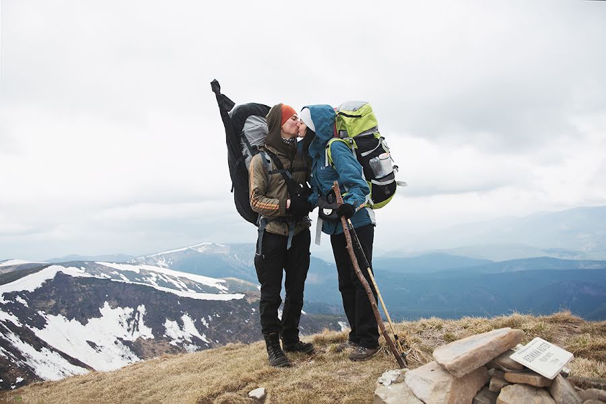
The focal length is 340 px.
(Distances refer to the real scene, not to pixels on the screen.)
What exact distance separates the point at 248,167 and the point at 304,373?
4.09m

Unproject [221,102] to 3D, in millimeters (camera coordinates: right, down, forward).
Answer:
(-1785, -2167, 7395)

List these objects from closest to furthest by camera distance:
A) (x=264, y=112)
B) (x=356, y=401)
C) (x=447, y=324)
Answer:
(x=356, y=401) → (x=264, y=112) → (x=447, y=324)

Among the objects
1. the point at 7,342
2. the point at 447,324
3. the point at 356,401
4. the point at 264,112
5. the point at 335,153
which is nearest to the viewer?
the point at 356,401

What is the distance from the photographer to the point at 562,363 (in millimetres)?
3875

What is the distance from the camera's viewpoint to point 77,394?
889cm

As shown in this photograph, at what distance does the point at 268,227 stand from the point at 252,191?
83cm

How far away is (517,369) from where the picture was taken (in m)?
4.03

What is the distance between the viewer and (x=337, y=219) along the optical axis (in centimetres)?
635

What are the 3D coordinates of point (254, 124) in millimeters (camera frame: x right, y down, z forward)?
(-1006, -1625, 7078)

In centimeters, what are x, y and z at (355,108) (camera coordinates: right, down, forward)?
(101, -179, 650)

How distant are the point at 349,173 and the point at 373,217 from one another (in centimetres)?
115

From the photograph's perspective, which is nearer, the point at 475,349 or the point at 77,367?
the point at 475,349

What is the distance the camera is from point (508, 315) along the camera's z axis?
378 inches

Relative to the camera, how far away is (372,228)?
6.64 m

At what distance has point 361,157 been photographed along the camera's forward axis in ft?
21.1

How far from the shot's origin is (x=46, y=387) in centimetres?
1079

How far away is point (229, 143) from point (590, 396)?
679 cm

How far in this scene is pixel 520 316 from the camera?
870 cm

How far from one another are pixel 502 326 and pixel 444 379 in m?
4.89

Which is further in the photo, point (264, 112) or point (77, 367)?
point (77, 367)

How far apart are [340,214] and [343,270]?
1620 mm
